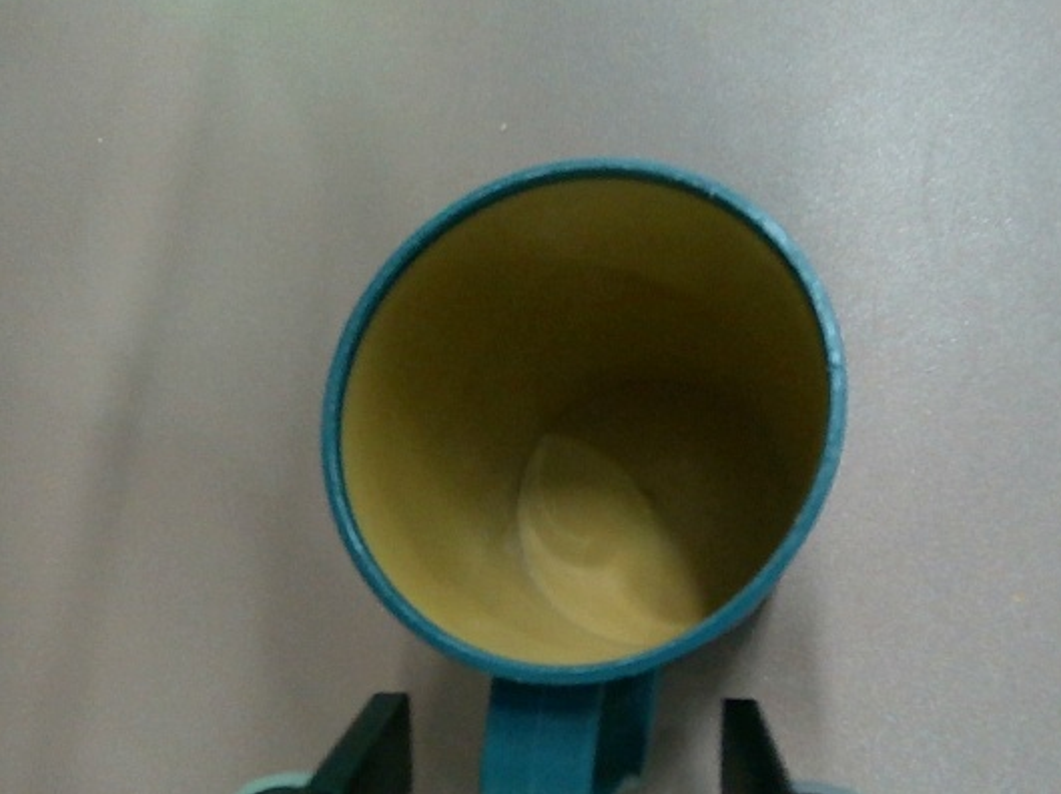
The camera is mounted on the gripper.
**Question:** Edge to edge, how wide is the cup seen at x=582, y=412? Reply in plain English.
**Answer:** Just about 78 millimeters.

